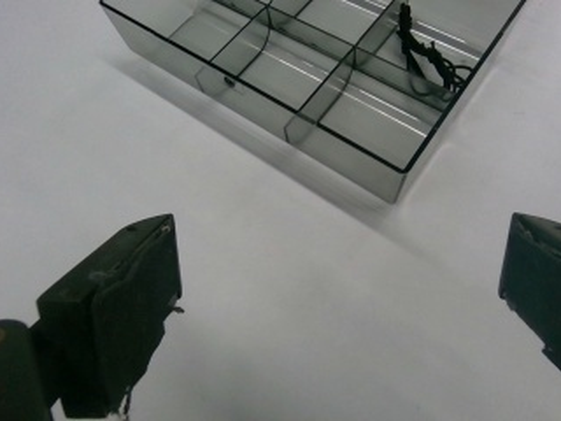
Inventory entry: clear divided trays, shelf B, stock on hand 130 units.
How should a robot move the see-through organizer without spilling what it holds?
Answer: Keep it level and lift gently.
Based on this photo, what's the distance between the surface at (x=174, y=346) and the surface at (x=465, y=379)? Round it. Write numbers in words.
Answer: Thirteen centimetres
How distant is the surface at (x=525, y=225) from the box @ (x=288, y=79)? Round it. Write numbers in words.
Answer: Seventeen centimetres
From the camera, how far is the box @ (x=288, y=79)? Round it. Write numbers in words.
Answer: Twenty-two centimetres
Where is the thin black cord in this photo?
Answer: The black cord is inside a compartment of the clear divided tray.
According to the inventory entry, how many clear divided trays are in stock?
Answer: There are 130 units in stock.
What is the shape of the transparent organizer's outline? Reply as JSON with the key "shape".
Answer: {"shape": "rectangular"}
